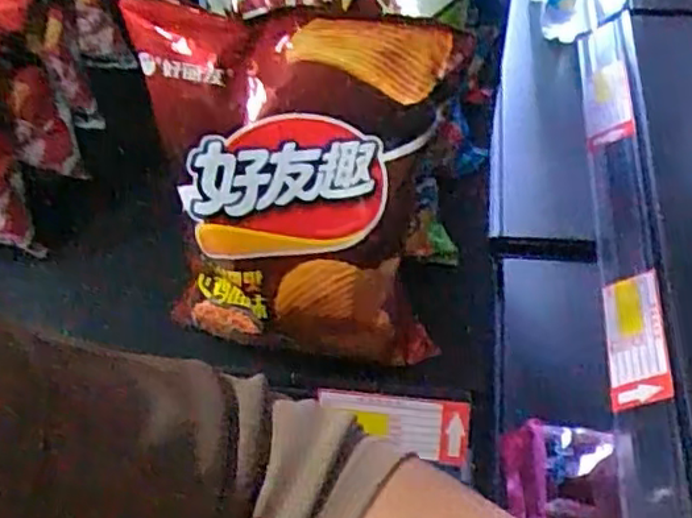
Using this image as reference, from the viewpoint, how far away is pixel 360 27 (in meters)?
0.361

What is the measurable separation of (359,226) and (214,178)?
78mm

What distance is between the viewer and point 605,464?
67.7cm

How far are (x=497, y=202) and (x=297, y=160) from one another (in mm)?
613

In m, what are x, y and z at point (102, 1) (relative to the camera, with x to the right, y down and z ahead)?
(-0.190, -0.201, 0.606)

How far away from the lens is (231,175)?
0.392 meters

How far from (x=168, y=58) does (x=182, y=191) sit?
0.069 metres

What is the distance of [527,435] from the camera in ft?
2.310

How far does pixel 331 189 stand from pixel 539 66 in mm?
1026

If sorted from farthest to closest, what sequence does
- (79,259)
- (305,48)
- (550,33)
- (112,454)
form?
(550,33) → (79,259) → (305,48) → (112,454)

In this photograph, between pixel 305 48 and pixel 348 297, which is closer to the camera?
pixel 305 48

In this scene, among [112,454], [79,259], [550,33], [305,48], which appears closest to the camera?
[112,454]

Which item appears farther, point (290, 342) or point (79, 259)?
point (79, 259)

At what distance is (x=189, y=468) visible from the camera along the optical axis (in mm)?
290

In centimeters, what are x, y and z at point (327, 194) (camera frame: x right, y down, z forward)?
(-0.9, -3.2, 38.7)

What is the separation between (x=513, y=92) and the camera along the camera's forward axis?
139.8cm

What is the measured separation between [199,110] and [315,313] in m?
0.127

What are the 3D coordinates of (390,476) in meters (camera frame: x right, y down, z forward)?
(0.017, 0.084, 0.298)

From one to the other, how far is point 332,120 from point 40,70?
0.280 m

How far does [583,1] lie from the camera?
45.33 inches

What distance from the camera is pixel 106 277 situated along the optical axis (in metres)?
0.569

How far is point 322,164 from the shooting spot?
0.378 meters

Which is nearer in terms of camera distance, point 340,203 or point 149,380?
point 149,380
